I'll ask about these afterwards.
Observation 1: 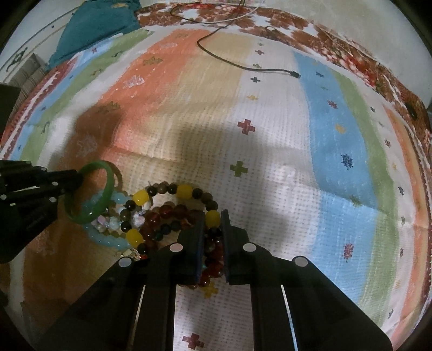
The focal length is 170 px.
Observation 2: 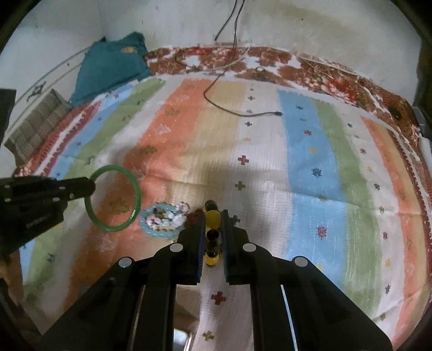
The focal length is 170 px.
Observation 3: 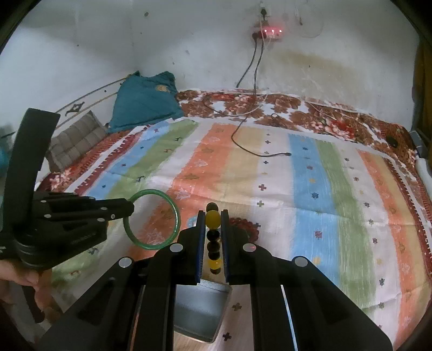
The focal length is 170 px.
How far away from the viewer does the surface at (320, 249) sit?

The camera is 0.262 metres from the surface at (320, 249).

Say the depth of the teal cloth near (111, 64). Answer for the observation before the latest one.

I'd say 0.518 metres.

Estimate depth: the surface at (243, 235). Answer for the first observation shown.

Roughly 0.088 metres from the viewpoint.

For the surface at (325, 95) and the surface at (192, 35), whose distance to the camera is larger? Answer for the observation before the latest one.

The surface at (192, 35) lies farther out.

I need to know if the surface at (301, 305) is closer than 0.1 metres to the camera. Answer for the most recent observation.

Yes

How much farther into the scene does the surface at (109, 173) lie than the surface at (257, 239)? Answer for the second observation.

By about 0.070 metres.

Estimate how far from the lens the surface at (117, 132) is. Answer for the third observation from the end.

It's roughly 0.169 metres from the lens.

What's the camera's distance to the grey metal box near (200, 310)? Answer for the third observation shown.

It's about 0.201 metres away.

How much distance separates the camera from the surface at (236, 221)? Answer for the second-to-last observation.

That's 0.231 metres.

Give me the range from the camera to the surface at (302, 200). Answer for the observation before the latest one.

The depth is 0.231 metres.

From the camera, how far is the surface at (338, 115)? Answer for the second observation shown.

Roughly 0.393 metres from the viewpoint.

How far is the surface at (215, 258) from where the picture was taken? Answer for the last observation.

Somewhere near 0.117 metres.

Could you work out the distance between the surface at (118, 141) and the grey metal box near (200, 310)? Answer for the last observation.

I'd say 0.708 metres.

